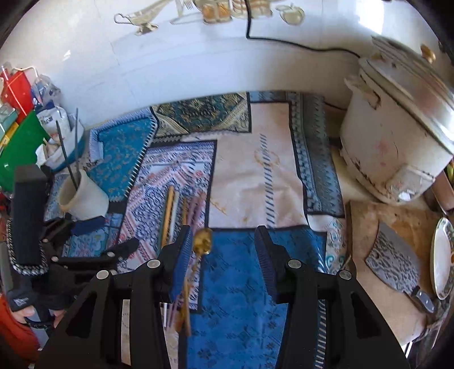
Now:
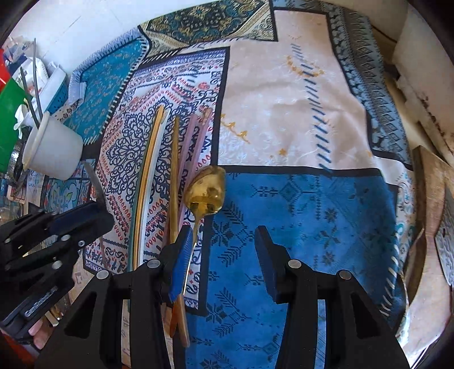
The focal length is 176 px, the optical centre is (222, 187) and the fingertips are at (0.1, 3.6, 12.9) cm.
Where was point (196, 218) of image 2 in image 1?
[196, 256]
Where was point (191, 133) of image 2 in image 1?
[193, 208]
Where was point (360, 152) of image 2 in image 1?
[294, 215]
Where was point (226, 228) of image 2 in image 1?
[213, 261]
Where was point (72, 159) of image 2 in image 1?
[100, 210]
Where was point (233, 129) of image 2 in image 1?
[217, 206]
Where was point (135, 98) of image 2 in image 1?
[151, 173]
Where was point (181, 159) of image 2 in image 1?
[187, 223]
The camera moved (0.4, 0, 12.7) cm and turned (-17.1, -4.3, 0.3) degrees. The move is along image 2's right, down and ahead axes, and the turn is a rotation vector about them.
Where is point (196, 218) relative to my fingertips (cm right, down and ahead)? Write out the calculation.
Same point in image 1: (196, 256)
Lens distortion: too large to triangulate
Depth by eye ≈ 14.5 cm
Right of the camera = (x − centre x) × depth ÷ focal length = (196 − 222) × 14.5 ÷ 176 = -2.1 cm
Down from the camera = (y − centre y) × depth ÷ focal length = (218 − 187) × 14.5 ÷ 176 = 2.6 cm
Offset = (right, down, depth) − fingertips = (-2.1, 2.6, 14.5) − (0.1, 3.6, 12.9) = (-2.2, -1.0, 1.6) cm
If I closed now, would that point be between the fingertips? no
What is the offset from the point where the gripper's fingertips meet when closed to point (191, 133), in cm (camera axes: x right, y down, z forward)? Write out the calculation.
Same point in image 1: (193, 208)
Lens distortion: too large to triangulate
Depth by eye ≈ 16.6 cm
Right of the camera ≈ -3.0 cm
Down from the camera ≈ -5.4 cm
Offset = (right, down, depth) − fingertips = (-3.0, -5.4, 16.6) − (0.1, 3.6, 12.9) = (-3.1, -9.0, 3.7) cm
If I closed now, would that point be between the fingertips? no
